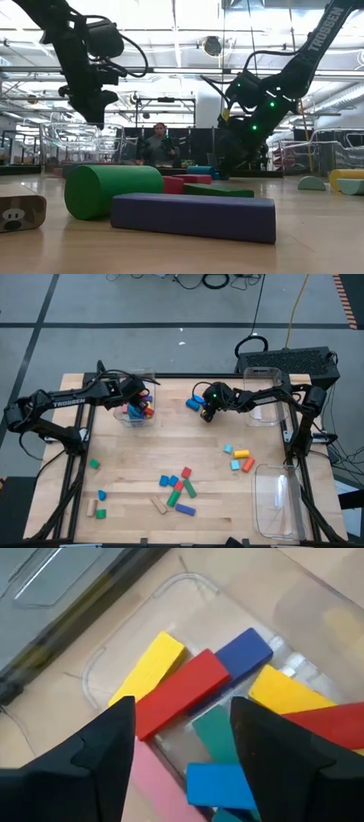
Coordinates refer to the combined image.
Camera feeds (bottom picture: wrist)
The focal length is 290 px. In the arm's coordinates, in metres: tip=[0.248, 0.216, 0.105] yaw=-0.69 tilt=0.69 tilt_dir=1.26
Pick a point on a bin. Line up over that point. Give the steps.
Bin: pixel (90, 660)
Where the gripper would land: (211, 728)
Error right in the picture ≈ -0.106 m
Error up in the picture ≈ 0.063 m
Picture right, in the arm's axes = (cos(yaw), sin(yaw)) = (cos(-0.69), sin(-0.69)) = (0.771, -0.637)
Picture up, in the arm's axes = (-sin(yaw), cos(yaw)) = (0.637, 0.771)
Move = error right × picture right + error up × picture up = -0.106 × (0.771, -0.637) + 0.063 × (0.637, 0.771) = (-0.042, 0.116) m
Target = tip + move = (0.248, 0.216) + (-0.042, 0.116) = (0.206, 0.332) m
Length of the move = √((-0.042)² + 0.116²) = 0.123 m
Lined up to begin with (within 0.02 m)? 0.123 ≥ 0.02, so no
